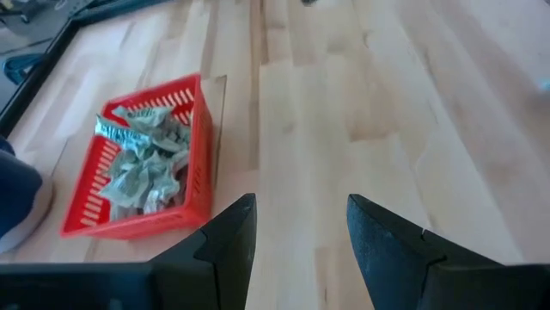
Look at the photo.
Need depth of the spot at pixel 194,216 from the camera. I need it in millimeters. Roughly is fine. approximately 221 millimeters
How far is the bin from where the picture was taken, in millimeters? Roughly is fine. approximately 231 millimeters
